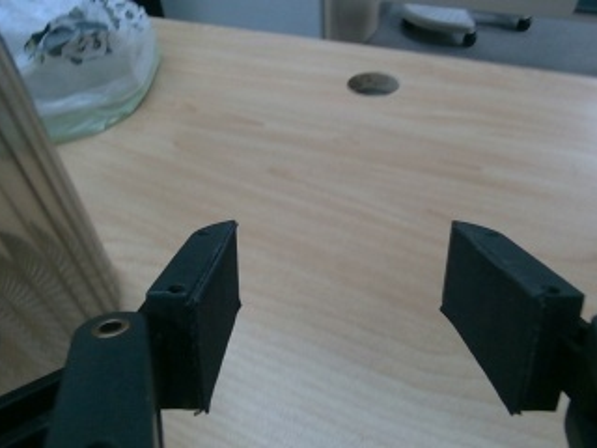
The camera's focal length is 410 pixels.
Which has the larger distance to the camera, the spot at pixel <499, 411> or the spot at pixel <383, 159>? The spot at pixel <383, 159>
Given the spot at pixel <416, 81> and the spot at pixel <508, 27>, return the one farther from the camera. The spot at pixel <508, 27>
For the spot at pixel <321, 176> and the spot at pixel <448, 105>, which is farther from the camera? The spot at pixel <448, 105>
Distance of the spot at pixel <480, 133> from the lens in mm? 319 mm
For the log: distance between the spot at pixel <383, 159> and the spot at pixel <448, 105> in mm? 101 mm
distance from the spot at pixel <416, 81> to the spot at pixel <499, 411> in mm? 306 mm
